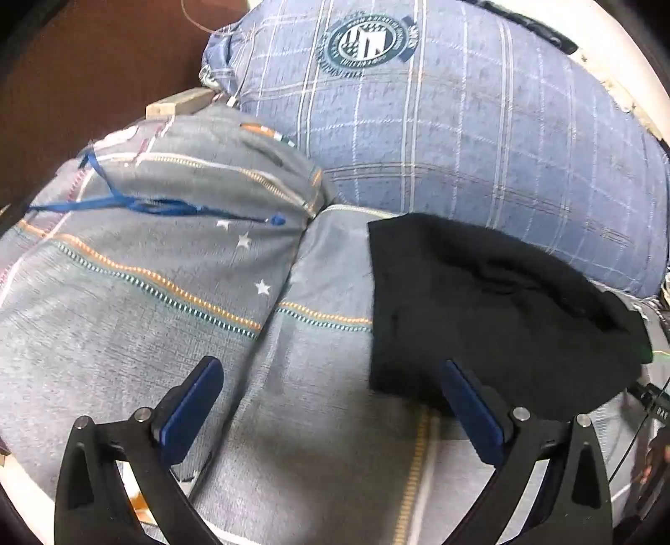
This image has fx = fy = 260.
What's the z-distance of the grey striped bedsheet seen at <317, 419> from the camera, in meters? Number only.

0.170

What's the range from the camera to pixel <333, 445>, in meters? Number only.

0.156

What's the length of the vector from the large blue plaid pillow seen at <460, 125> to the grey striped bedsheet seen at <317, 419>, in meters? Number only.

0.420

